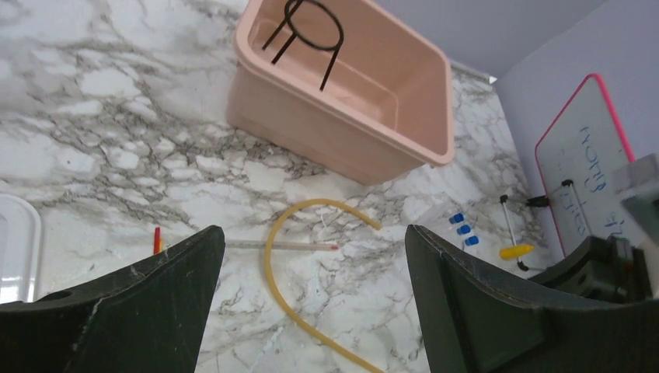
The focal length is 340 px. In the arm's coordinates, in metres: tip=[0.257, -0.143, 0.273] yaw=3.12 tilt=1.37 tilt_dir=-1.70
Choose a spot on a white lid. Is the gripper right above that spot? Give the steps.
White lid: at (19, 217)
Going straight down, the gripper lands at: (200, 306)
Error right in the image ≈ -0.165 m
Error up in the image ≈ 0.060 m
Image right, in the arm's axes = (cos(yaw), sin(yaw)) = (cos(3.12), sin(3.12)) = (-1.000, 0.022)
Image up, in the arm's axes = (-sin(yaw), cos(yaw)) = (-0.022, -1.000)
Move = error right × image right + error up × image up = -0.165 × (-1.000, 0.022) + 0.060 × (-0.022, -1.000) = (0.164, -0.064) m
Target = tip + move = (0.257, -0.143) + (0.164, -0.064) = (0.421, -0.207) m
Distance to move = √(0.164² + (-0.064)²) = 0.176 m
Lined up (within 0.02 m)? 0.176 ≥ 0.02, so no
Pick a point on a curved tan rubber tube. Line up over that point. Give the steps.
Curved tan rubber tube: at (321, 201)
Going straight down, the gripper lands at: (200, 306)
Error right in the image ≈ 0.137 m
Error up in the image ≈ 0.149 m
Image right, in the arm's axes = (cos(yaw), sin(yaw)) = (cos(3.12), sin(3.12)) = (-1.000, 0.022)
Image up, in the arm's axes = (-sin(yaw), cos(yaw)) = (-0.022, -1.000)
Move = error right × image right + error up × image up = 0.137 × (-1.000, 0.022) + 0.149 × (-0.022, -1.000) = (-0.140, -0.146) m
Target = tip + move = (0.257, -0.143) + (-0.140, -0.146) = (0.117, -0.289) m
Distance to move = √((-0.140)² + (-0.146)²) = 0.202 m
Lined up before moving (within 0.02 m)? 0.202 ≥ 0.02, so no
